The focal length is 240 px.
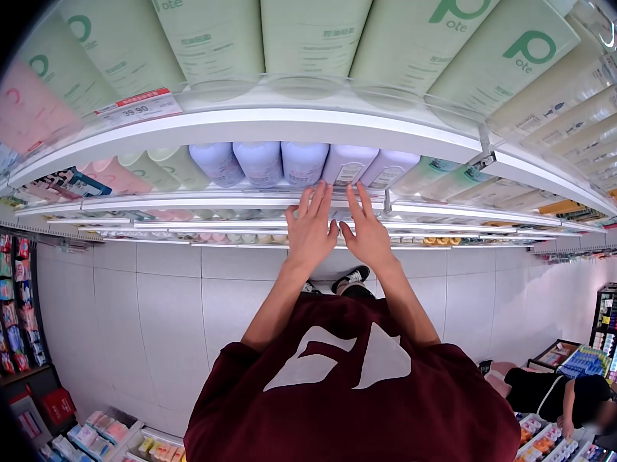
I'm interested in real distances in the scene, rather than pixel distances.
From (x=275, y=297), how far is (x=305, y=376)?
188mm

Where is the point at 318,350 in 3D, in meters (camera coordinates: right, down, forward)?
(0.012, 0.171, 0.310)

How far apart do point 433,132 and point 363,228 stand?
0.264m

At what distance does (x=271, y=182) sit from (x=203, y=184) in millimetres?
172

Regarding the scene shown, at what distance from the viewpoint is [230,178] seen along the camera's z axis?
1.469 ft

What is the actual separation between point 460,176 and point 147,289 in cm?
185.9

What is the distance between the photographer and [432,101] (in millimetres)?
188

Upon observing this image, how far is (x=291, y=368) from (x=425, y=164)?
0.381 meters

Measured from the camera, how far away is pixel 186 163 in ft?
1.264

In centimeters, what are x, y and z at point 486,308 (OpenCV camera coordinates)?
(152.5, 67.1, 152.9)

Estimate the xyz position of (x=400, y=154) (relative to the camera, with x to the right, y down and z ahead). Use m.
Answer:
(0.144, -0.123, 0.340)

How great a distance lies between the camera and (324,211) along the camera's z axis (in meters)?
0.443

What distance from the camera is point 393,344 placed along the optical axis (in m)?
0.288

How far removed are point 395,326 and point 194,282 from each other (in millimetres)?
1423

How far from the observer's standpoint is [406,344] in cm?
34.9

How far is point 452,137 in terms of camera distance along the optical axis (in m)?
0.192

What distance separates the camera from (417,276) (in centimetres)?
165.4

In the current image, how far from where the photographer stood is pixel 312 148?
34.4 centimetres
